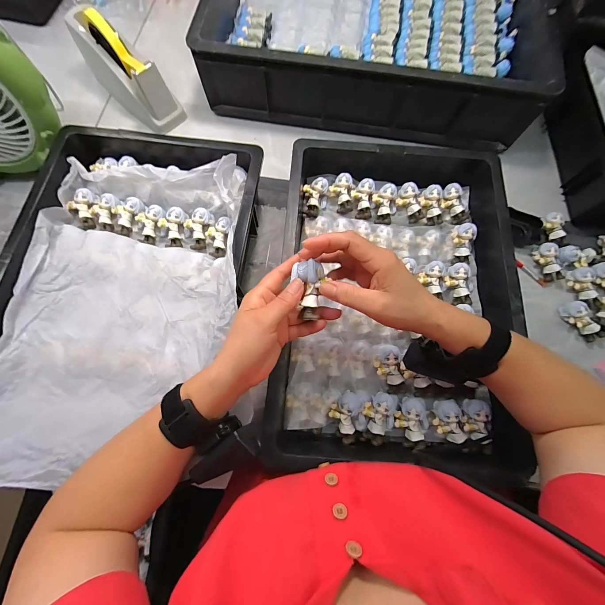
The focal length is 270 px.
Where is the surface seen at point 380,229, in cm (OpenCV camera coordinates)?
(12.5, -11.6, 43.6)

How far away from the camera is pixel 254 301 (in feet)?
0.837

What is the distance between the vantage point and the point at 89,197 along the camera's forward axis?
0.404 m

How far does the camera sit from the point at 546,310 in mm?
411

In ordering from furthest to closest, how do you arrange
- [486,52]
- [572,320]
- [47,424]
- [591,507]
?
1. [486,52]
2. [572,320]
3. [47,424]
4. [591,507]

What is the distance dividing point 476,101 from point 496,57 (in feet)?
0.537

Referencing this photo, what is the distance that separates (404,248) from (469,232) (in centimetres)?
9.0

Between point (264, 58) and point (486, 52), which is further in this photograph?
point (486, 52)

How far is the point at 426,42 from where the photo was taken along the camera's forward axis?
19.40 inches

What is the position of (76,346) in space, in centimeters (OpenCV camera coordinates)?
(-28.3, 5.5, 34.2)

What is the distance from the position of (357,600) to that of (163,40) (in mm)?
906

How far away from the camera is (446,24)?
51.5 cm

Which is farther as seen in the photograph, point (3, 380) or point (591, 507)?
point (3, 380)

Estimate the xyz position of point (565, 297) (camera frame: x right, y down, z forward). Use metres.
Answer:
(0.393, -0.007, 0.408)

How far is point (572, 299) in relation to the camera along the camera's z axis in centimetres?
40.7

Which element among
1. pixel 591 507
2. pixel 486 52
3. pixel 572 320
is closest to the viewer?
pixel 591 507

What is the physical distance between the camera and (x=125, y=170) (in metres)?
0.399

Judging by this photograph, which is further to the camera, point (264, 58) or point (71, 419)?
point (264, 58)

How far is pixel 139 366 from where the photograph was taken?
33.5 centimetres

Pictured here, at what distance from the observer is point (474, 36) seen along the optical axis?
502 millimetres

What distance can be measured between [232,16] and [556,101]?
608mm

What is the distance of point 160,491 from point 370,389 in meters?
0.262

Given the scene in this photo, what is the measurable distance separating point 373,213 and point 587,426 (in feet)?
1.160
